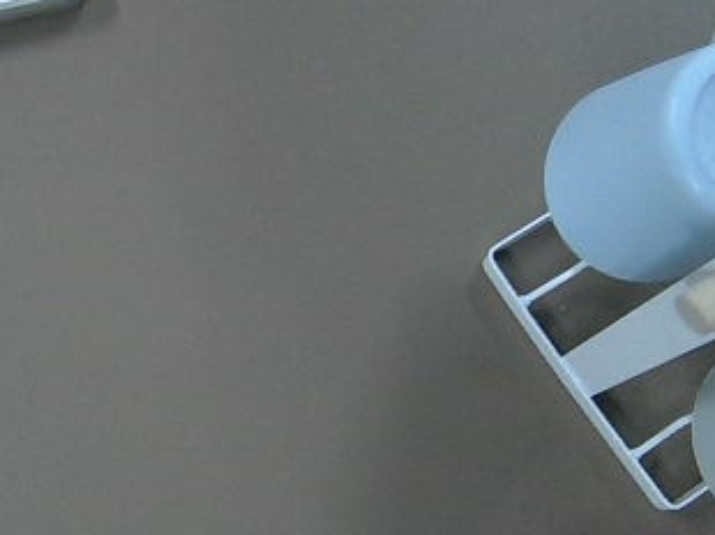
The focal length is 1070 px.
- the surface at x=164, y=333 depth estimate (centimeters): 47.1
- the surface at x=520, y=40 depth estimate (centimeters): 51.8
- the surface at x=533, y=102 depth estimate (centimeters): 51.0
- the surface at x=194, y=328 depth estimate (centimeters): 47.3
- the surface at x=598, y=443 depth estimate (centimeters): 47.1
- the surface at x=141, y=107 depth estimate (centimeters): 49.9
